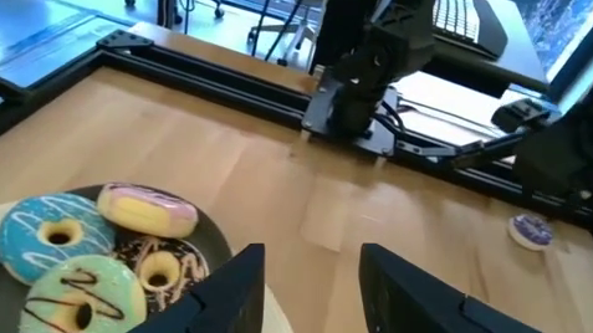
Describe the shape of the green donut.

A ring with a central hole

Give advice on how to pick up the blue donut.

Grip it gently by its sides so that it isn't squashed.

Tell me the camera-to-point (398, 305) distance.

7.9cm.

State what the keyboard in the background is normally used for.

Typing on a computer

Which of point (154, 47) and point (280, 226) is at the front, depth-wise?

Point (280, 226).

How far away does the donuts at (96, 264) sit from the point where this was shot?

25.6cm.

